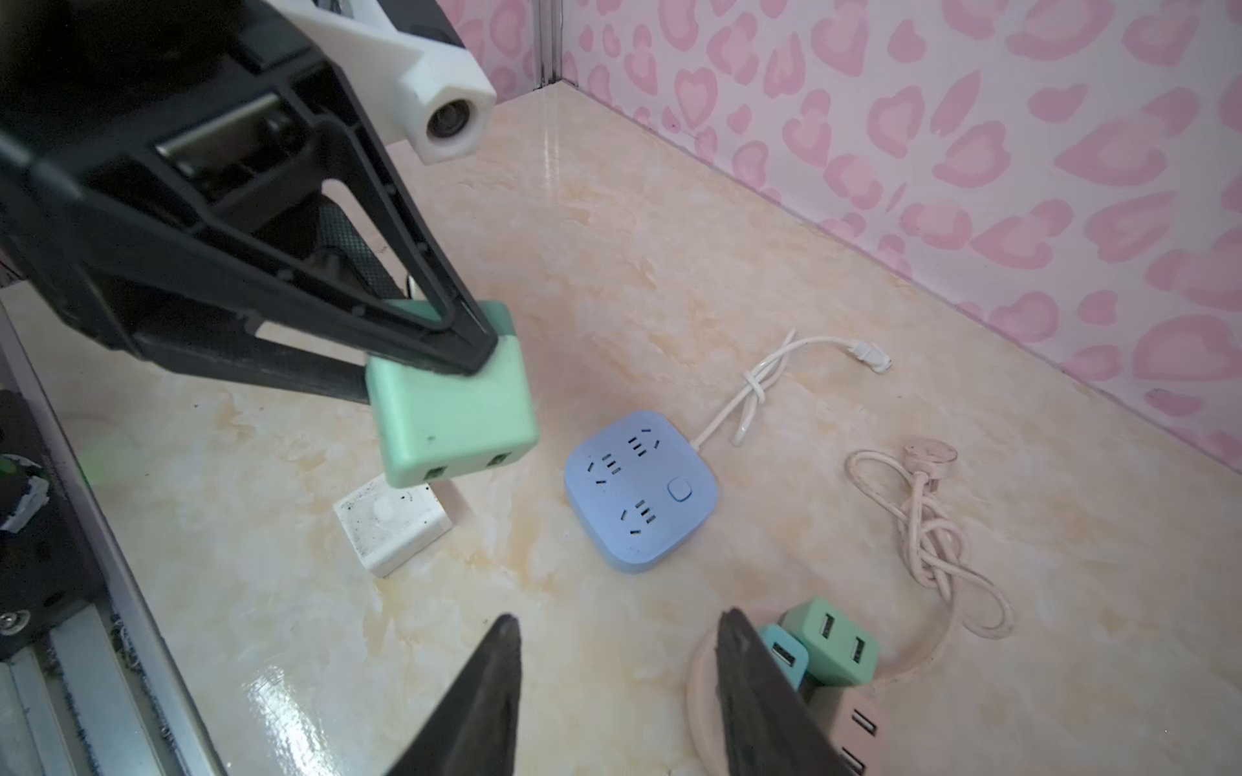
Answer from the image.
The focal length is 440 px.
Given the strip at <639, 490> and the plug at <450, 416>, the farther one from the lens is the strip.
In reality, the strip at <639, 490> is 10 cm wide.
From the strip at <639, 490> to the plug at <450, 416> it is 22 cm.
